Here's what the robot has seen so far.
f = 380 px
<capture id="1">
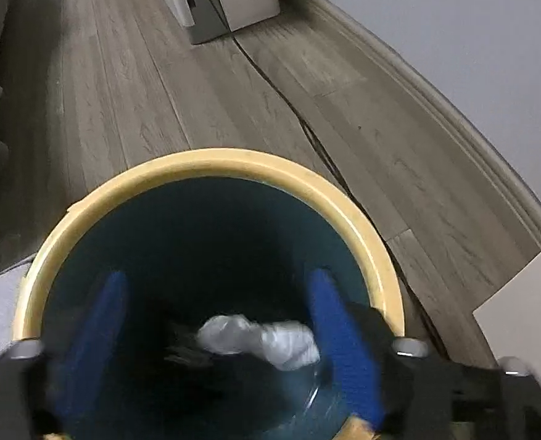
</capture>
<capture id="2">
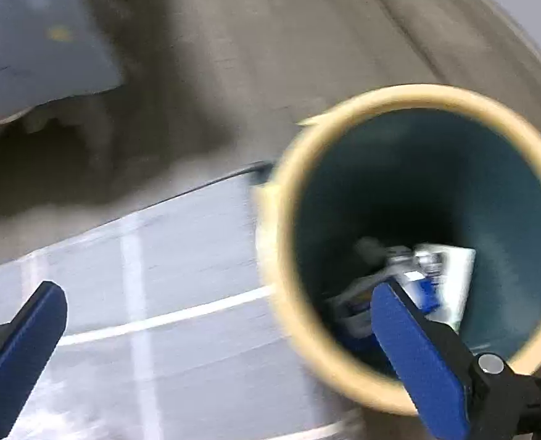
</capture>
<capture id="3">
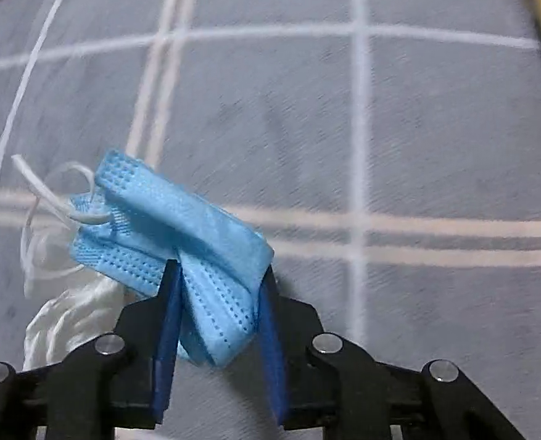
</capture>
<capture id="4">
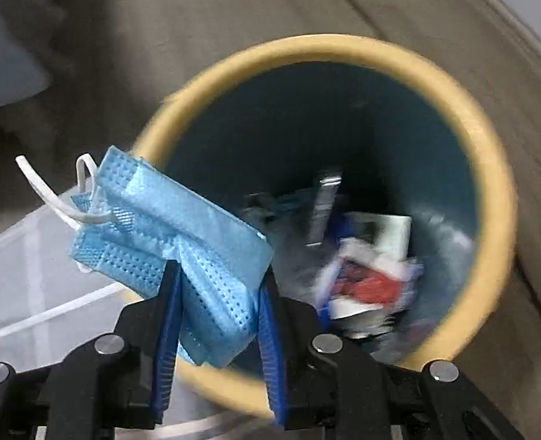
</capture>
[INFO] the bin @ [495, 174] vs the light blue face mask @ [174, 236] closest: The light blue face mask.
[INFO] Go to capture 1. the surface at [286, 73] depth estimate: 71.5 centimeters.
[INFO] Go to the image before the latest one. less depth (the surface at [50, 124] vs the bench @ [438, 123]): The bench @ [438, 123].
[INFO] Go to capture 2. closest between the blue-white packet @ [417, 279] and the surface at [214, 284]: The surface at [214, 284].
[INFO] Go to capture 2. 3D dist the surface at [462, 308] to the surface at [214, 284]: 33.3 centimeters.
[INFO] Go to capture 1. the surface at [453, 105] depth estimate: 52.4 centimeters.
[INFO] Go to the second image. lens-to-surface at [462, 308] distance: 44.1 centimeters.
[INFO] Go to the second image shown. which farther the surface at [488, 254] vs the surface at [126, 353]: The surface at [488, 254].
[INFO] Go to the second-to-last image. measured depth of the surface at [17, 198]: 21.8 centimeters.
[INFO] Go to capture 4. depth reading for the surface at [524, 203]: 43.6 centimeters.
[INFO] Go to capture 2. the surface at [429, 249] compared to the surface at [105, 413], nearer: The surface at [105, 413].
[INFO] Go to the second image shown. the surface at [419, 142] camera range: 34.3 centimeters.
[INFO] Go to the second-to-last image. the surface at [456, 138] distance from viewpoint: 18.7 centimeters.
